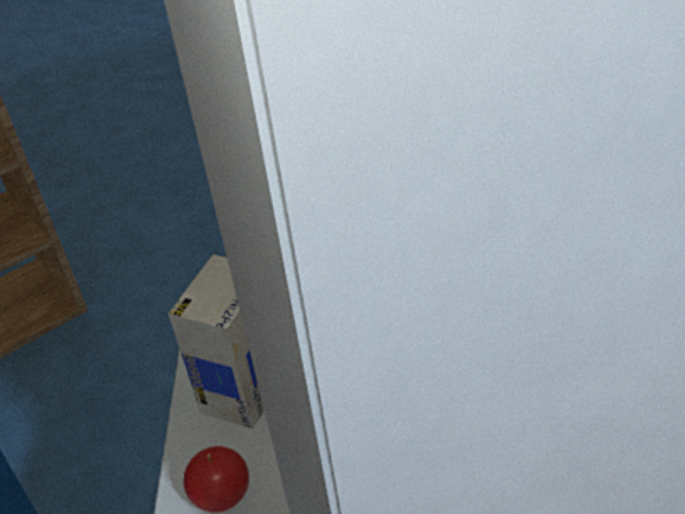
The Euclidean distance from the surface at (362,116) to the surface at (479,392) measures 9 inches.
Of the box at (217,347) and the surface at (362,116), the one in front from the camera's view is the surface at (362,116).
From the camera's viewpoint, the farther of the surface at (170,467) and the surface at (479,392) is the surface at (170,467).
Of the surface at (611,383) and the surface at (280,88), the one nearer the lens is the surface at (280,88).
